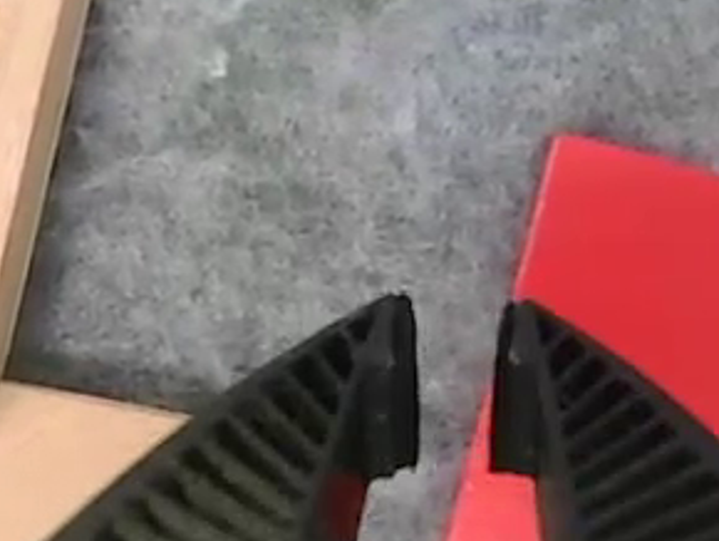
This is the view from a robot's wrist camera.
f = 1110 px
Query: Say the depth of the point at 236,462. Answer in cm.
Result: 10.5
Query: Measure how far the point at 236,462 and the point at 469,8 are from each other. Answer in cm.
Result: 8.3
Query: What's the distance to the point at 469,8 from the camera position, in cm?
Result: 16.1
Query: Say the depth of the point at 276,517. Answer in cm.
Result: 10.0
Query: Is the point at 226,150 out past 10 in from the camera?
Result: no
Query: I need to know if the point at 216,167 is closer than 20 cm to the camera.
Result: yes
